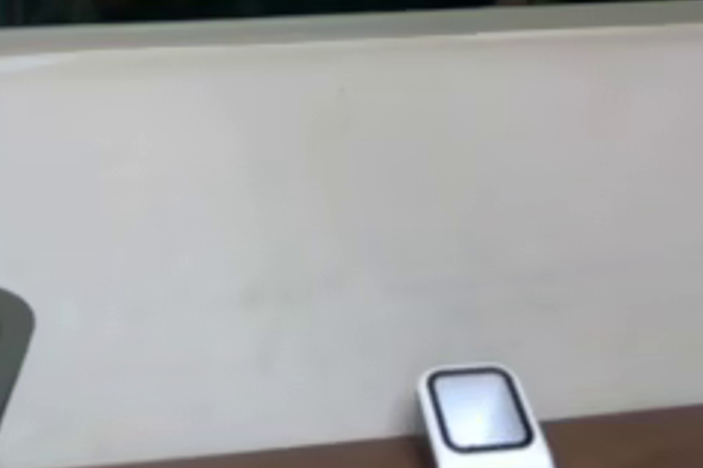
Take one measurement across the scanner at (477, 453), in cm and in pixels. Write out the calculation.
True size ≈ 8.8 cm
Opposite edges: (432, 461), (545, 443)
Size in pixels = √((545 - 432)² + (461 - 443)²) = 114 px
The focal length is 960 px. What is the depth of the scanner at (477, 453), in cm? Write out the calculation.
Depth = focal length × true size / size in pixels = 960 × 8.8 / 114 = 74.1 cm
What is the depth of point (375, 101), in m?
0.784
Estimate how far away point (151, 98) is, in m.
0.759
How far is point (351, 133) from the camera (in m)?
0.786
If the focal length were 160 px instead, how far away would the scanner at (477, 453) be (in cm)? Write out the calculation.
Depth = focal length × true size / size in pixels = 160 × 8.8 / 114 = 12.4 cm
